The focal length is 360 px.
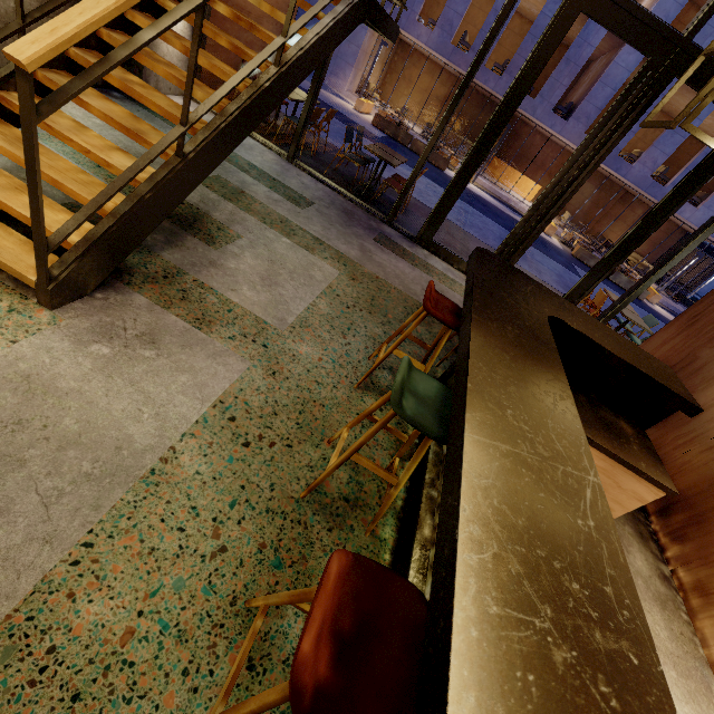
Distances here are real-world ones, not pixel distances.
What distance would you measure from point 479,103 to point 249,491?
96.8 feet

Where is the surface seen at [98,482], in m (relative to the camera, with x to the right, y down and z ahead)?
(-1.20, 0.58, 1.66)

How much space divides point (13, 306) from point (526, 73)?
19.9 ft

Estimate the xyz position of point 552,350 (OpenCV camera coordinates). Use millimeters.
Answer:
(1158, -36, 2111)

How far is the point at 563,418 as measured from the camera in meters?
1.58

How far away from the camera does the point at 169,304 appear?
263 cm

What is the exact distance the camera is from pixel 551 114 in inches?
700

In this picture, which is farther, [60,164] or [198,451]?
[60,164]

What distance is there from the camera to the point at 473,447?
1.15m

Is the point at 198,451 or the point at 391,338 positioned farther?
the point at 391,338

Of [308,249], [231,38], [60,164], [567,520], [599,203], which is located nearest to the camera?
[567,520]

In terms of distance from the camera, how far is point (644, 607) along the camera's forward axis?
8.90ft

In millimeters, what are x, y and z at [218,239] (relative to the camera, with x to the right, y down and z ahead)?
(-1366, -1158, 3512)

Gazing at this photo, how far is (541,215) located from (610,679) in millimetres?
5987

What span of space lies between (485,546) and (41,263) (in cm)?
252

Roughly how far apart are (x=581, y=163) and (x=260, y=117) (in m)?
4.54

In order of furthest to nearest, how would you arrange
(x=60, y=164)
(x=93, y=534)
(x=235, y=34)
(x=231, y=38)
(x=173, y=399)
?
(x=235, y=34) → (x=231, y=38) → (x=60, y=164) → (x=173, y=399) → (x=93, y=534)

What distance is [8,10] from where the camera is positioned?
348 cm

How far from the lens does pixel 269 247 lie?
3.86 metres

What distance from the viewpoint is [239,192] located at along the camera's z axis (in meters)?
4.45

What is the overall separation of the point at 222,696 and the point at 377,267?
4.37 metres

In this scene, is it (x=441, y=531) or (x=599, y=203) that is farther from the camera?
(x=599, y=203)

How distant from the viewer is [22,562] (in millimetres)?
1370
